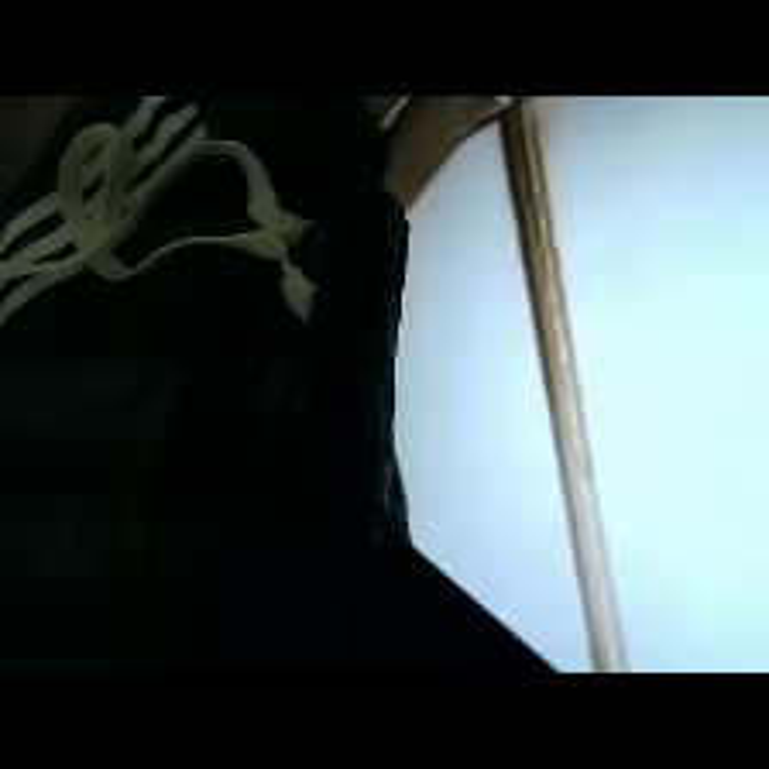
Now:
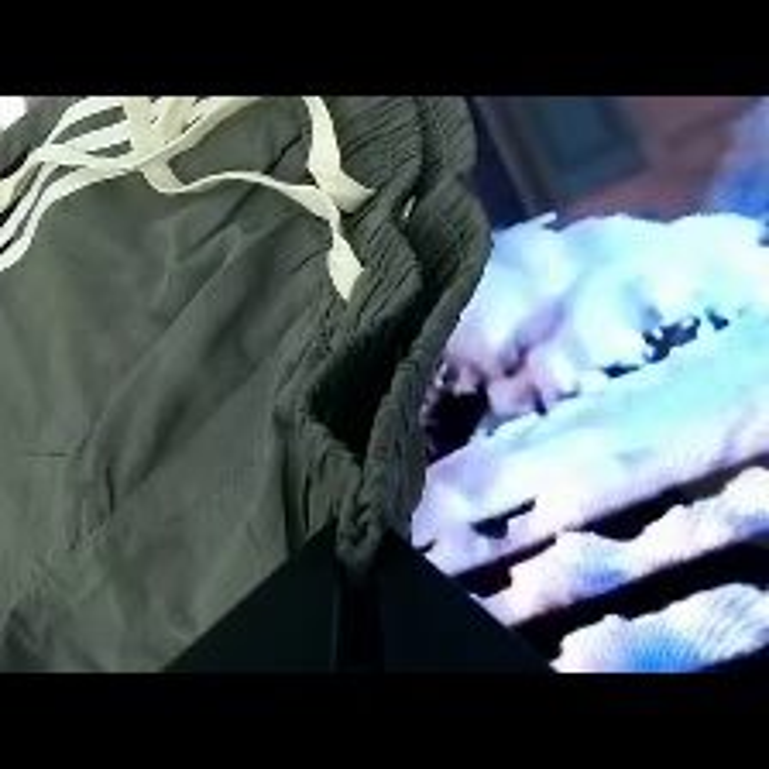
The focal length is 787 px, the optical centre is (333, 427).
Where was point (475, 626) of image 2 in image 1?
on the gripper
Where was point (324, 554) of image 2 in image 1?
on the gripper
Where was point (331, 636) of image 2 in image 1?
on the gripper
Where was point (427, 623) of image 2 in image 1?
on the gripper
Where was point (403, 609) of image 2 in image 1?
on the gripper
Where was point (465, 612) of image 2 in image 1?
on the gripper
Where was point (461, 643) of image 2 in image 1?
on the gripper
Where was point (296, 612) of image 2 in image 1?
on the gripper
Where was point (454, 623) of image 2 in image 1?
on the gripper
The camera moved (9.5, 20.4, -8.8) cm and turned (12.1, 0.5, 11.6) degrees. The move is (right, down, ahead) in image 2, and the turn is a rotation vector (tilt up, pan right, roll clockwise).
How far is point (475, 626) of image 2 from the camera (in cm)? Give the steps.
In image 1: it moves with the camera, so can't triangulate
Depth by eye ~ 11.3 cm
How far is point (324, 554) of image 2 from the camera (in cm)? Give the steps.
In image 1: it moves with the camera, so can't triangulate
Depth by eye ~ 14.2 cm
